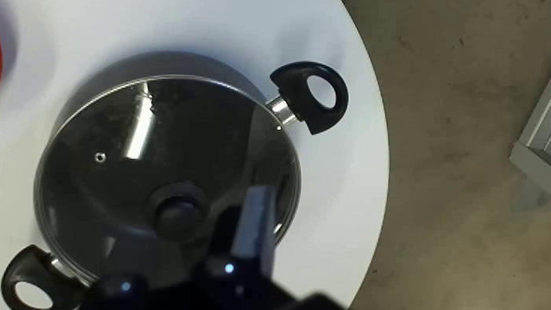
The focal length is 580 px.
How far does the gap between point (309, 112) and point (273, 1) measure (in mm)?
133

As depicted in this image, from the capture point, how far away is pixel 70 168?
0.52m

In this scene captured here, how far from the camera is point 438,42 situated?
1546 millimetres

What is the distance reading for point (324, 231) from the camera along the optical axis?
755mm

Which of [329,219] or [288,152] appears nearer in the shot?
[288,152]

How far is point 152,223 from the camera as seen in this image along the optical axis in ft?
1.73

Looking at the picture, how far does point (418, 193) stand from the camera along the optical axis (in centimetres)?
177.4

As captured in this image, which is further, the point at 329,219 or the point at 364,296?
the point at 364,296

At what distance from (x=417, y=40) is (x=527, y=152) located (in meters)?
0.50

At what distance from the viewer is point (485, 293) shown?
2.04 m

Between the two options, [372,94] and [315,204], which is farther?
[315,204]

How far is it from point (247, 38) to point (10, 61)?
232 millimetres

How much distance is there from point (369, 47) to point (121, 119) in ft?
3.62

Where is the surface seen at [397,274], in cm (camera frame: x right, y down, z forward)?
(40.9, 39.9, 191.5)

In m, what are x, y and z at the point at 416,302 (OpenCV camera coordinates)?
(0.492, 0.514, 1.989)

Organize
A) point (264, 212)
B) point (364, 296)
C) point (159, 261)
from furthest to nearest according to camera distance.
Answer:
1. point (364, 296)
2. point (159, 261)
3. point (264, 212)

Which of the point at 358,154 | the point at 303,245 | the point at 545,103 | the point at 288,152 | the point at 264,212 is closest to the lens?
the point at 264,212

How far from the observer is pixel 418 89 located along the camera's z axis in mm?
1602

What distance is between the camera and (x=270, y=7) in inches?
23.77

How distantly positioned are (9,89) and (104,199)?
156mm

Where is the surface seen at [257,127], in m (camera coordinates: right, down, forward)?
(-0.016, -0.026, 0.547)

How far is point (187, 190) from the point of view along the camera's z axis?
526 mm

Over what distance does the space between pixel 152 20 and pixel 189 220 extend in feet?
0.69
